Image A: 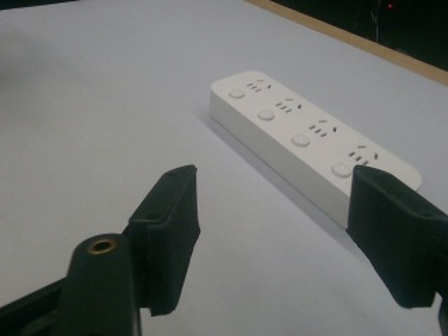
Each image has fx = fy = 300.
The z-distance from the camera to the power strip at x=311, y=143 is 9 inches.
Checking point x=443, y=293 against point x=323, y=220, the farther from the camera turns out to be point x=323, y=220.
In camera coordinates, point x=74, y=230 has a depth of 8 inches.
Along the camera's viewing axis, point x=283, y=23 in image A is 20 inches out.
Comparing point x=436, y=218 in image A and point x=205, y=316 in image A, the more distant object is point x=205, y=316 in image A.
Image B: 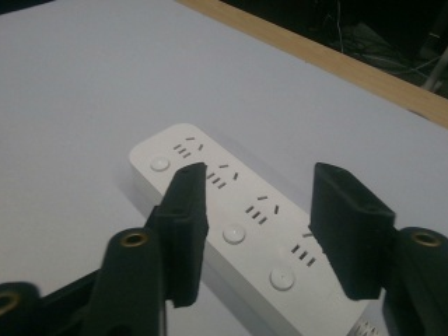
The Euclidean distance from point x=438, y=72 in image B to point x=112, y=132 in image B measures 62 inches.
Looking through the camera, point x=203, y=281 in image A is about 8 inches away.
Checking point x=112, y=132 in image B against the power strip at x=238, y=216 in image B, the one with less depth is the power strip at x=238, y=216 in image B.
